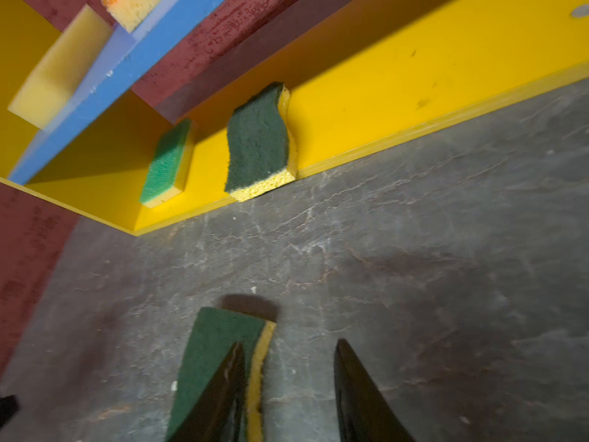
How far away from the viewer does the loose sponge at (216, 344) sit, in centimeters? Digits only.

17.4

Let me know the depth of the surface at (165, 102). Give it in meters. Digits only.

0.545

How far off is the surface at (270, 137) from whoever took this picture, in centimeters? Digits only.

22.0

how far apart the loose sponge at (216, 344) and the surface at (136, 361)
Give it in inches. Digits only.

5.5

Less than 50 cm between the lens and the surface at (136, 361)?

yep

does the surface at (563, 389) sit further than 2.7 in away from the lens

yep

